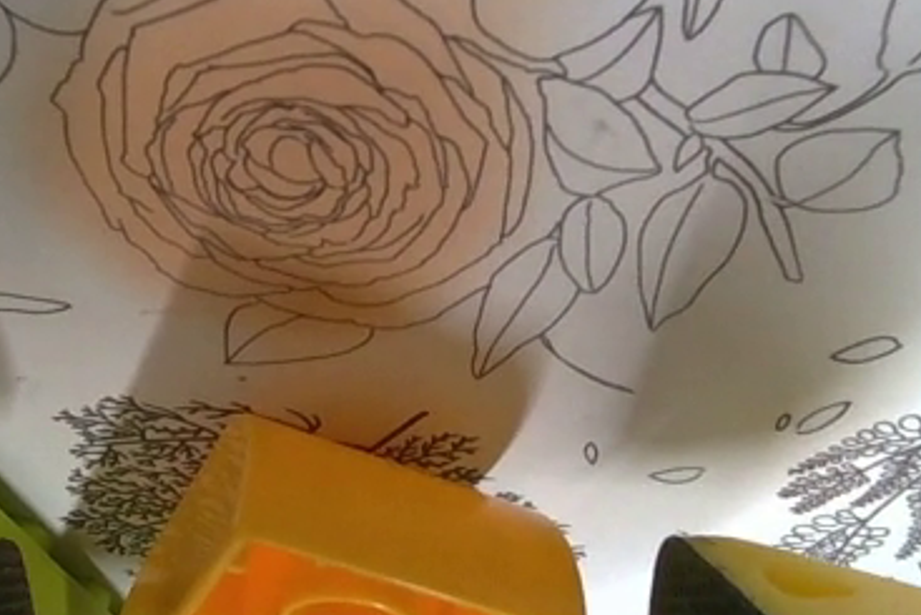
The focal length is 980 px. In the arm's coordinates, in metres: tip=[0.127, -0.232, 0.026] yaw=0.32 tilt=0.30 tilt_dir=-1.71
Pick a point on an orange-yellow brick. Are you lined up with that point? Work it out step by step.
Orange-yellow brick: pixel (330, 603)
Where the gripper would land: (338, 585)
Error right in the image: about -0.001 m
Error up in the image: about -0.003 m
Image right, in the arm's axes = (cos(yaw), sin(yaw)) = (cos(0.32), sin(0.32)) = (0.949, 0.315)
Image up, in the arm's axes = (-sin(yaw), cos(yaw)) = (-0.315, 0.949)
Move = error right * image right + error up * image up = -0.001 * (0.949, 0.315) + (-0.003) * (-0.315, 0.949) = (0.000, -0.003) m
Target = tip + move = (0.127, -0.232) + (0.000, -0.003) = (0.127, -0.235) m
Distance to move = sqrt(0.000^2 + (-0.003)^2) = 0.003 m
Lined up (within 0.02 m)? 0.003 < 0.02, so yes
